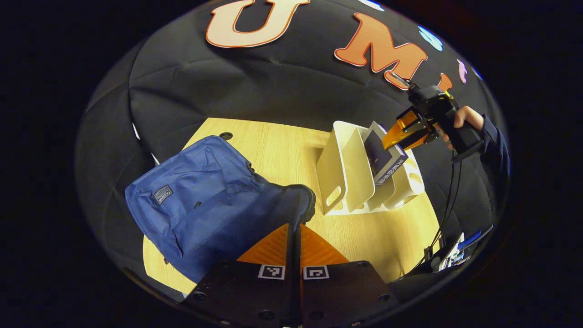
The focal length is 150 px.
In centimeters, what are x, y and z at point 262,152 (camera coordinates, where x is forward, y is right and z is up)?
(51.4, -10.1, 6.4)

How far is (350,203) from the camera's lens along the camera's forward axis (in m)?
0.399

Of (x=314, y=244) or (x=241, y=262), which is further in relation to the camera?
(x=314, y=244)

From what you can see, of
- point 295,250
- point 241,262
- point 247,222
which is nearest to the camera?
point 241,262

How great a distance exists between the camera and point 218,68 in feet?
1.157

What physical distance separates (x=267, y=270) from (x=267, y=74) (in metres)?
0.566

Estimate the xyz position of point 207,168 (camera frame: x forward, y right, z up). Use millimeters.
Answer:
(303, -193, -1)

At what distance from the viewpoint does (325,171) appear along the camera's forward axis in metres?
0.421

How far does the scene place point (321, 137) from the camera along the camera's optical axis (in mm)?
650

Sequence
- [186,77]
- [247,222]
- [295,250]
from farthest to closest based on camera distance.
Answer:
[186,77]
[247,222]
[295,250]

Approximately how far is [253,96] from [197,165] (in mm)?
378

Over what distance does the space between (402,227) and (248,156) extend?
65.5 cm

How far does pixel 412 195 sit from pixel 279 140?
57.0 cm

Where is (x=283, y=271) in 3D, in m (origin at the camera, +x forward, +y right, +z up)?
(0.063, -0.004, -0.067)

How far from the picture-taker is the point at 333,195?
0.394m

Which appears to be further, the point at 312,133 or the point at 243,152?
the point at 312,133

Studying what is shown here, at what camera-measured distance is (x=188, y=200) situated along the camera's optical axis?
24.4 cm

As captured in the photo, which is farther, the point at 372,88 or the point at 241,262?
the point at 372,88

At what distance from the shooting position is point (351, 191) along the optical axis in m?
0.403

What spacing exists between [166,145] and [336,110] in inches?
33.31

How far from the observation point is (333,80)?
1.394 ft

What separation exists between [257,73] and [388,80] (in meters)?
0.500

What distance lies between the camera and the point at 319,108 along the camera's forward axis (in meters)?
0.548
